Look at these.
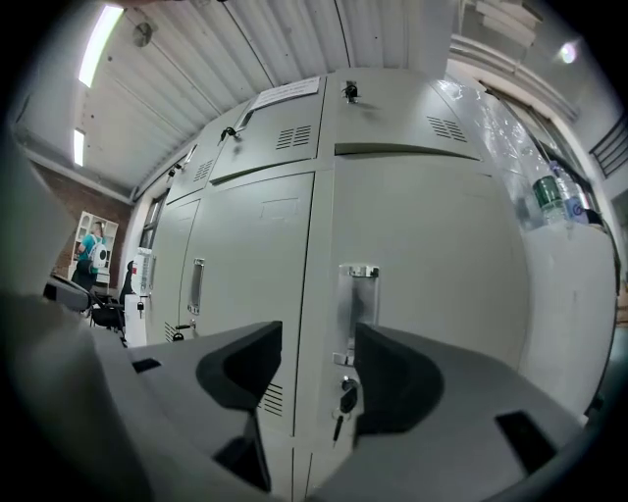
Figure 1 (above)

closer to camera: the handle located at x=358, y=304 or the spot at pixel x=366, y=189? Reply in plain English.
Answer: Between the handle located at x=358, y=304 and the spot at pixel x=366, y=189, the one that comes first in depth is the handle located at x=358, y=304.
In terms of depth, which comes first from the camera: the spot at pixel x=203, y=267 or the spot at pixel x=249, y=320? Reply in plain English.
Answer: Of the spot at pixel x=203, y=267 and the spot at pixel x=249, y=320, the one in front from the camera's view is the spot at pixel x=249, y=320.
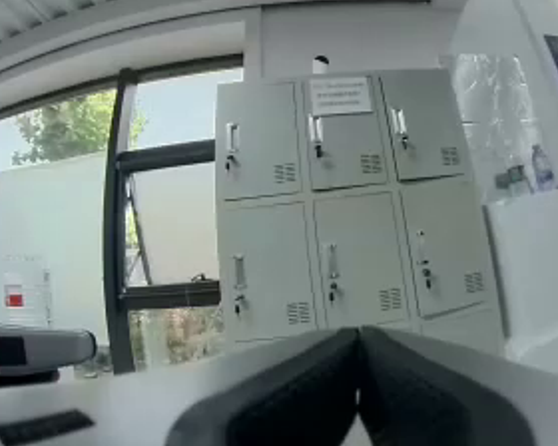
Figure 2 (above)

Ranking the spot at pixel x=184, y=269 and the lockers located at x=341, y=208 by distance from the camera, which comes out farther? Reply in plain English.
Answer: Comparing the lockers located at x=341, y=208 and the spot at pixel x=184, y=269, the more distant object is the spot at pixel x=184, y=269.
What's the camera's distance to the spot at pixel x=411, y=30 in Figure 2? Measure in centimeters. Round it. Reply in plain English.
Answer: The distance from the camera to the spot at pixel x=411, y=30 in Figure 2 comes out to 147 cm.
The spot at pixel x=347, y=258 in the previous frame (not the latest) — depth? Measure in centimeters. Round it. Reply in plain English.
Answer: The camera is separated from the spot at pixel x=347, y=258 in the previous frame (not the latest) by 17 cm.
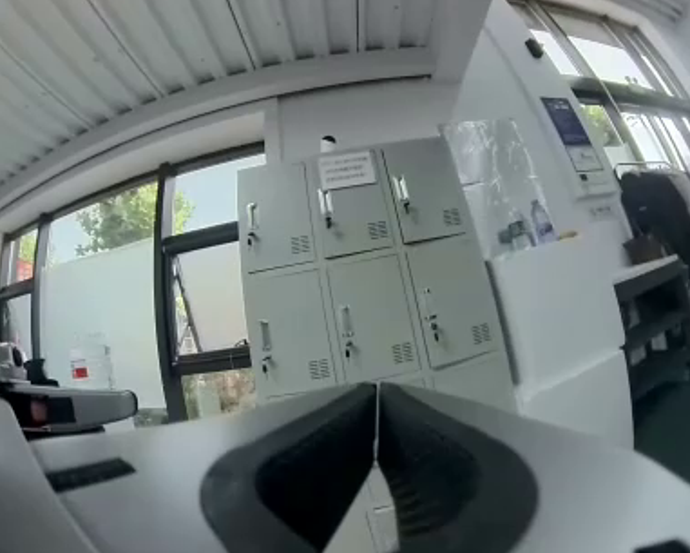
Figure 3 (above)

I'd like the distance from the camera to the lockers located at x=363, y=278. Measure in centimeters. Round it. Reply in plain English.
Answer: The lockers located at x=363, y=278 lie at roughly 98 cm from the camera.
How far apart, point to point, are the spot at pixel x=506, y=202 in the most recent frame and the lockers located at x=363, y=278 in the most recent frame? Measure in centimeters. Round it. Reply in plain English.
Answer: The actual distance between the spot at pixel x=506, y=202 in the most recent frame and the lockers located at x=363, y=278 in the most recent frame is close to 70 cm.
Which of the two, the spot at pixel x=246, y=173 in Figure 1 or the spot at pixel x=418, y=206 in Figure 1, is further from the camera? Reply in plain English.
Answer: Out of the spot at pixel x=246, y=173 in Figure 1 and the spot at pixel x=418, y=206 in Figure 1, the one further from the camera is the spot at pixel x=246, y=173 in Figure 1.
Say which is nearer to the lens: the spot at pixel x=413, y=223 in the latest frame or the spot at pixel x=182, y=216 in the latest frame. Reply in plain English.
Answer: Of the spot at pixel x=413, y=223 in the latest frame and the spot at pixel x=182, y=216 in the latest frame, the camera is closer to the spot at pixel x=413, y=223 in the latest frame.
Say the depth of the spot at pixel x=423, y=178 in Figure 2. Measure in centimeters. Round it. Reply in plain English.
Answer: Along the camera's viewing axis, the spot at pixel x=423, y=178 in Figure 2 is 93 cm out.
